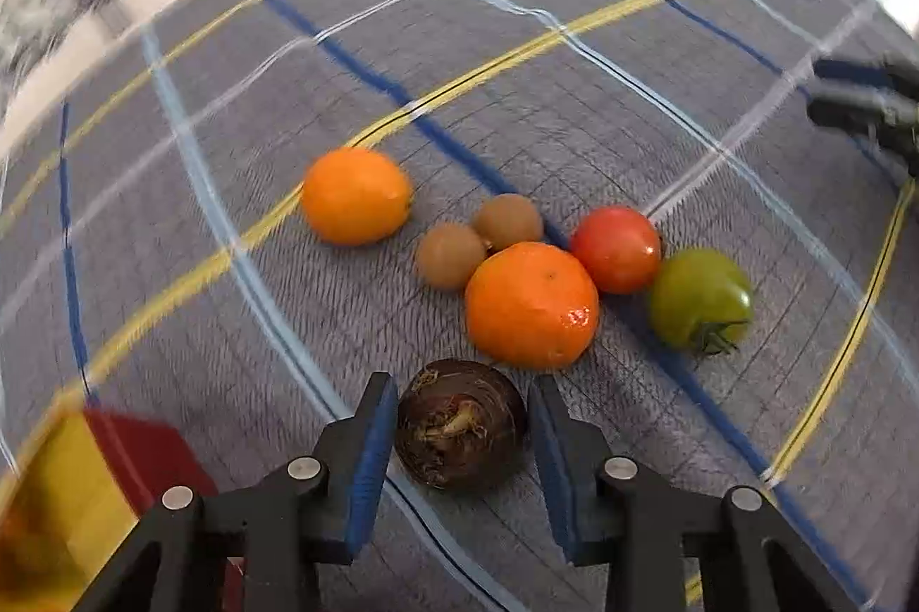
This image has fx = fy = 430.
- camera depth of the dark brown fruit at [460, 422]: 10.0 cm
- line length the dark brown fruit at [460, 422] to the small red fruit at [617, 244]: 7.3 cm
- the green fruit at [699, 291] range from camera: 11.8 cm
